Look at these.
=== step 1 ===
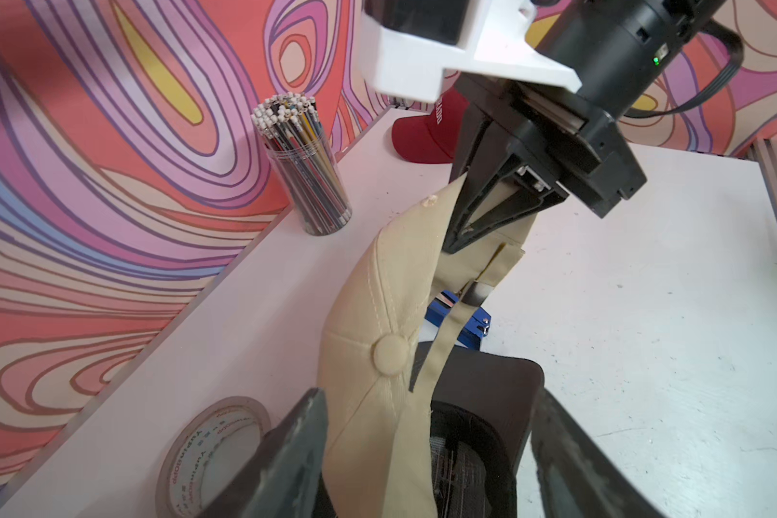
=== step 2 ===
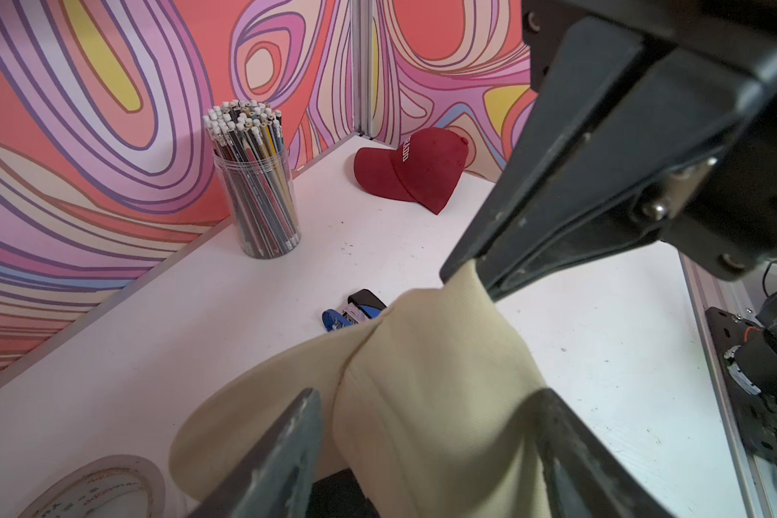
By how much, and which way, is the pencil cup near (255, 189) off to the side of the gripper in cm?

21.1 cm to the left

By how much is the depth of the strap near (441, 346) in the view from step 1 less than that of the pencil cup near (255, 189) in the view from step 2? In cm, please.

16.2 cm

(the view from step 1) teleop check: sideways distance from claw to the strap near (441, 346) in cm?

1.3 cm to the right

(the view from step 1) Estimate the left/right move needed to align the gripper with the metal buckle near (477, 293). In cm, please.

3.8 cm to the right

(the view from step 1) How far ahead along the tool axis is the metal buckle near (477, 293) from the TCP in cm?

approx. 12.7 cm

